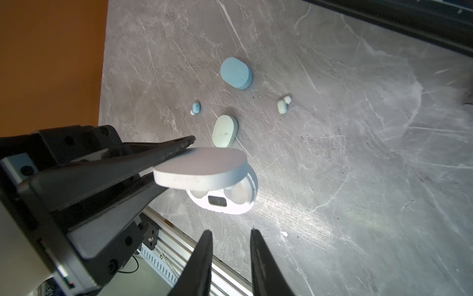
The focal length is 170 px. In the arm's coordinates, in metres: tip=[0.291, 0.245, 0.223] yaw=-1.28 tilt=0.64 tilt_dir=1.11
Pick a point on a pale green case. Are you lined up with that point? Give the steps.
Pale green case: at (225, 130)
Spot straight below the gripper: (289, 170)
Offset right in the picture ≈ -0.107 m
Offset up in the picture ≈ 0.061 m
Picture right, in the arm's axes = (cos(yaw), sin(yaw)) = (cos(-1.28), sin(-1.28)) = (0.287, -0.958)
Picture up, in the arm's axes = (-sin(yaw), cos(yaw)) = (0.958, 0.287)
Move = offset right × picture right + offset up × picture up = -0.107 × (0.287, -0.958) + 0.061 × (0.958, 0.287) = (0.028, 0.120) m
New position = tip + move = (0.291, 0.245) + (0.028, 0.120) = (0.319, 0.365) m
Distance to move = √(0.028² + 0.120²) = 0.123 m
Lined up (within 0.02 m)? 0.123 ≥ 0.02, so no
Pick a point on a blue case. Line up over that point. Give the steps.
Blue case: at (236, 73)
Spot straight below the gripper: (289, 170)
Offset right in the picture ≈ -0.084 m
Offset up in the picture ≈ 0.155 m
Picture right, in the arm's axes = (cos(yaw), sin(yaw)) = (cos(-1.28), sin(-1.28)) = (0.287, -0.958)
Picture up, in the arm's axes = (-sin(yaw), cos(yaw)) = (0.958, 0.287)
Move = offset right × picture right + offset up × picture up = -0.084 × (0.287, -0.958) + 0.155 × (0.958, 0.287) = (0.124, 0.125) m
New position = tip + move = (0.291, 0.245) + (0.124, 0.125) = (0.415, 0.370) m
Distance to move = √(0.124² + 0.125²) = 0.176 m
Lined up before the move (within 0.02 m)? 0.176 ≥ 0.02, so no
